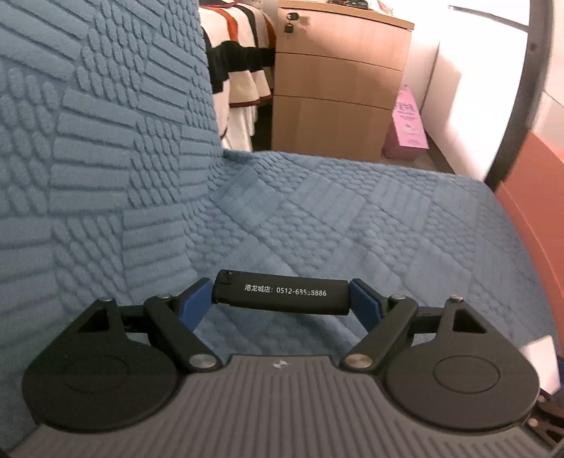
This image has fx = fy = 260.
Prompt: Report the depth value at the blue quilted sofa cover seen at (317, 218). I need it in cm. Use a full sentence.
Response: From the lens, the blue quilted sofa cover seen at (317, 218) is about 23.7 centimeters away.

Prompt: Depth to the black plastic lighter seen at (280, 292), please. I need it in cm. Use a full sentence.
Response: From the viewpoint of this photo, the black plastic lighter seen at (280, 292) is 14.1 centimeters away.

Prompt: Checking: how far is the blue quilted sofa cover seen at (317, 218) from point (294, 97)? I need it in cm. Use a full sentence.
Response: Taking depth into account, the blue quilted sofa cover seen at (317, 218) and point (294, 97) are 64.8 centimeters apart.

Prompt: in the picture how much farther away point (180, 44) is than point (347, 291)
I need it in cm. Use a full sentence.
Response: The distance from the camera to point (180, 44) minus the distance to point (347, 291) comes out to 2.5 centimeters.

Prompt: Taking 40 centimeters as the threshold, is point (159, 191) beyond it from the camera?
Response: no

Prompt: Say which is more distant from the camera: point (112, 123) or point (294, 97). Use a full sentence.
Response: When point (112, 123) and point (294, 97) are compared by camera distance, the farther is point (294, 97).

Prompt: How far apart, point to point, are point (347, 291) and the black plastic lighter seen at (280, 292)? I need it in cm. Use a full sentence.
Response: Point (347, 291) and the black plastic lighter seen at (280, 292) sit about 3.7 centimeters from each other.

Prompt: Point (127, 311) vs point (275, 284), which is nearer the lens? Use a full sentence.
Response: Measured from the camera, the closer of point (127, 311) and point (275, 284) is point (127, 311).

